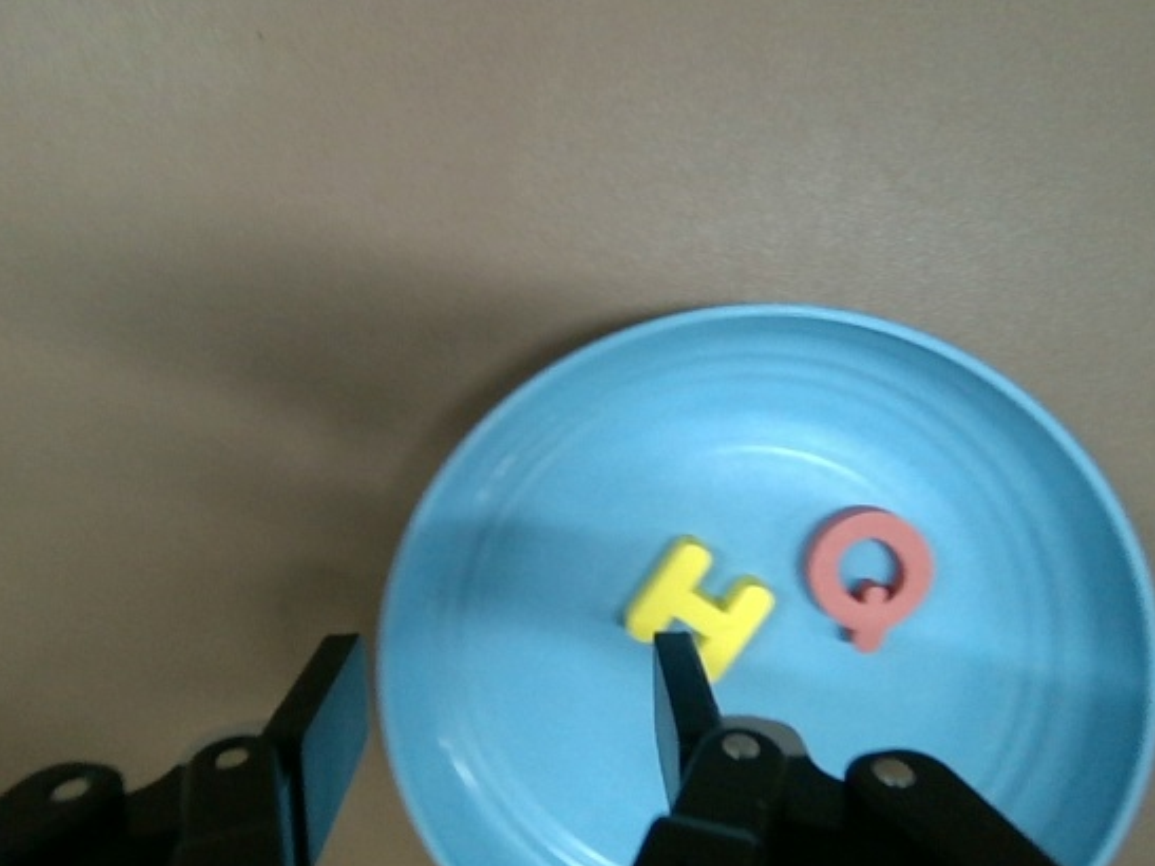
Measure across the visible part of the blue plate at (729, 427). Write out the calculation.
Real size ≈ 18.9 cm
Edge pixels: (389, 590), (1151, 587)
Size in pixels = √((1151 - 389)² + (590 - 587)²) = 762 px
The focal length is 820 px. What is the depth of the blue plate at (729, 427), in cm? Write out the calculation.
Depth = focal length × real size / size in pixels = 820 × 18.9 / 762 = 20.3 cm
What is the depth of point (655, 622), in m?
0.22
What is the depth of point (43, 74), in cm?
22.6
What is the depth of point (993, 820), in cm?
9.6
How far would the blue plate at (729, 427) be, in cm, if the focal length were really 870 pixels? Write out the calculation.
Depth = focal length × real size / size in pixels = 870 × 18.9 / 762 = 21.6 cm
